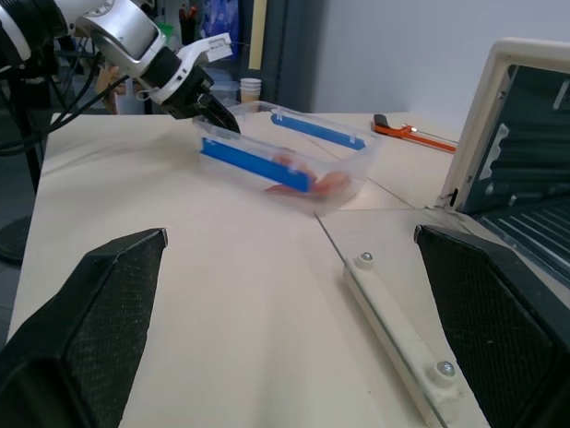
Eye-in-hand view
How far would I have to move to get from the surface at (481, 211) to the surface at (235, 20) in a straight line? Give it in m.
Around 1.020 meters.
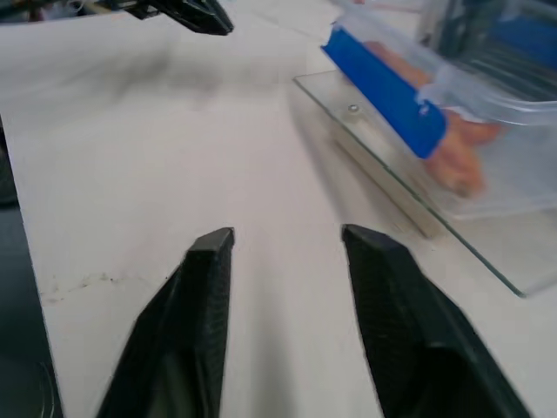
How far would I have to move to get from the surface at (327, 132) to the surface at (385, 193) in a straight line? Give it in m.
Around 0.083 meters.
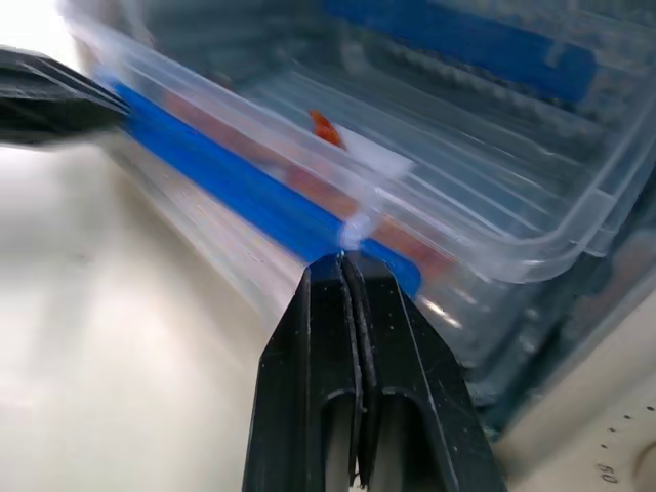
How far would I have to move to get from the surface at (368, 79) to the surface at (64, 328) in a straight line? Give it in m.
Around 0.253 meters.
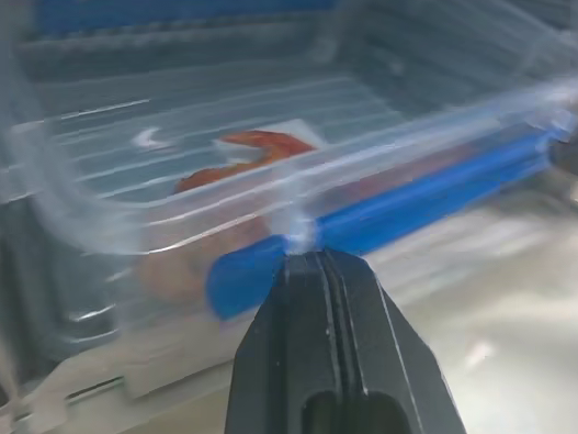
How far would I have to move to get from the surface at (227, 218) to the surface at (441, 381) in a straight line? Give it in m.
Around 0.056 meters.
